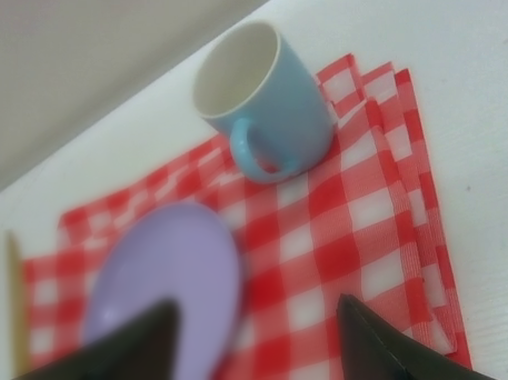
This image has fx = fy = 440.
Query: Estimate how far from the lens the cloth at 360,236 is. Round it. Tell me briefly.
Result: 31 centimeters.
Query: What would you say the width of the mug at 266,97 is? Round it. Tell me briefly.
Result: My estimate is 8 centimeters.
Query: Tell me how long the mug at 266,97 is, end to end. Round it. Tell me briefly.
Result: Maybe 12 centimeters.
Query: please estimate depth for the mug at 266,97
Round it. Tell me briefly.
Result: It's roughly 29 centimeters from the lens.
